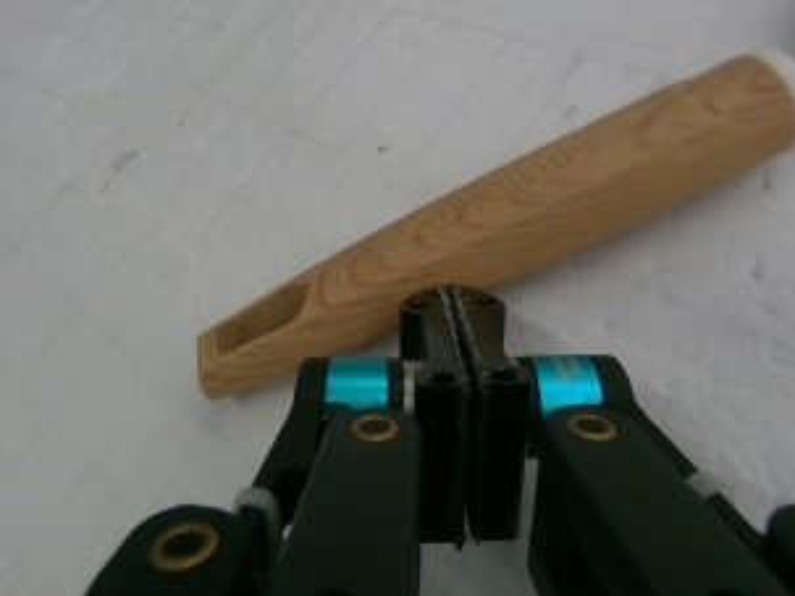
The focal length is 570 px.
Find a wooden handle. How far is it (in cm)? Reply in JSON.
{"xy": [515, 221], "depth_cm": 10.5}
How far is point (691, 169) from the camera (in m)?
0.100
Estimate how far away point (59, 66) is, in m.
0.205
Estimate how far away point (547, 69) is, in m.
0.135
